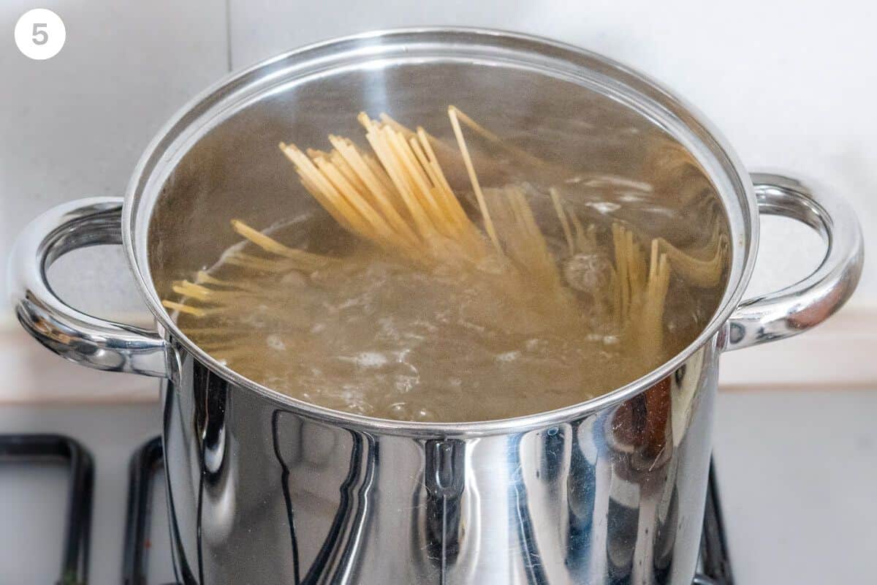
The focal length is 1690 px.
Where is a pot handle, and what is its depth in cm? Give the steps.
Location: (816, 285)
Edge pixels: (775, 339), (825, 194)
Apparent span = √((825 - 775)² + (339 - 194)²) = 153 px
Actual span ≈ 5.9 cm
Depth = focal length × actual span / apparent span = 1690 × 5.9 / 153 = 65.2 cm
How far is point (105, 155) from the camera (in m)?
0.799
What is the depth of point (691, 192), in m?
0.704
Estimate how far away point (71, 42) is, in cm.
76.3
